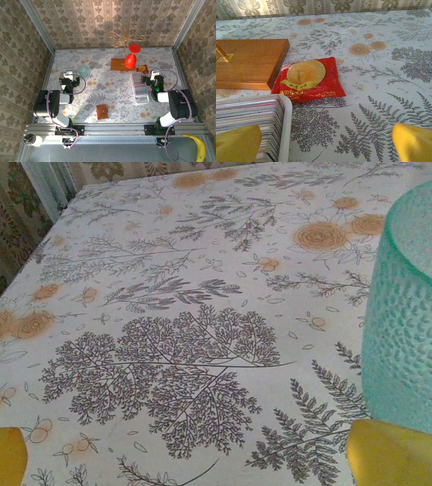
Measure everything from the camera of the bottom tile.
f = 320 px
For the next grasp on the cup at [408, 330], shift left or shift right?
right
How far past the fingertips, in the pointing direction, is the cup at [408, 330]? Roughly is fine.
2 cm
